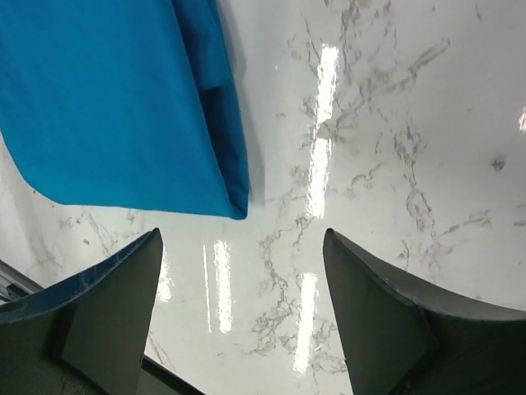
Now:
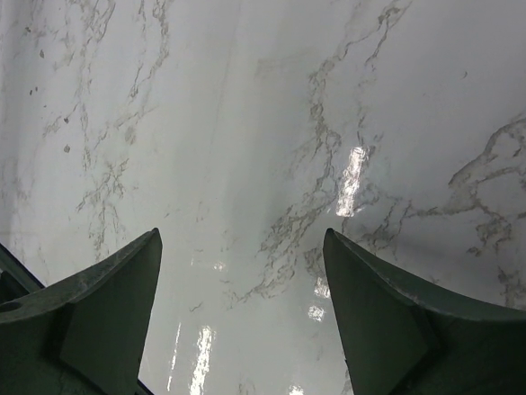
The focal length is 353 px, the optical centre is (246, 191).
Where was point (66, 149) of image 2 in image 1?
[86, 242]
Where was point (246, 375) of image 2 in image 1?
[260, 391]
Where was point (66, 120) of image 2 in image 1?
[77, 221]
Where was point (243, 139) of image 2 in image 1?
[224, 268]
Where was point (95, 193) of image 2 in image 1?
hidden
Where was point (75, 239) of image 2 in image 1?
hidden
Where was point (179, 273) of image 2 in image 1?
[202, 334]
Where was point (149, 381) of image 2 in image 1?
[200, 388]
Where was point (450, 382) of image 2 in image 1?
on the gripper
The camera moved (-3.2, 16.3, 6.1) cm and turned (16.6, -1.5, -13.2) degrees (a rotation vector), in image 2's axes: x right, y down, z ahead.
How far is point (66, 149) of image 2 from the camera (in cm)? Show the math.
Match in image 1: (86, 242)
Lens distortion: small
Corrected for the turn = (86, 242) rotated by (-16.6, 1.5, 13.2) degrees = (66, 311)
Shift in y = 311 - 149 = 162 px
Pixels from centre = 311 - 191 = 120 px
Depth = (focal length * move down - pixels from centre * move ahead) / shift = (353 * 16.3 - 120 * 6.1) / 162 = (5753.9 - 732) / 162 = 5021.9 / 162 = 31.0 cm
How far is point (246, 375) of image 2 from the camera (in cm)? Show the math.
Match in image 1: (260, 391)
Lens distortion: small
Corrected for the turn = (260, 391) rotated by (-16.6, 1.5, 13.2) degrees = (202, 555)
Shift in y = 555 - 375 = 180 px
Pixels from centre = 555 - 191 = 364 px
Depth = (focal length * move down - pixels from centre * move ahead) / shift = (353 * 16.3 - 364 * 6.1) / 180 = (5753.9 - 2220.4) / 180 = 3533.5 / 180 = 19.6 cm
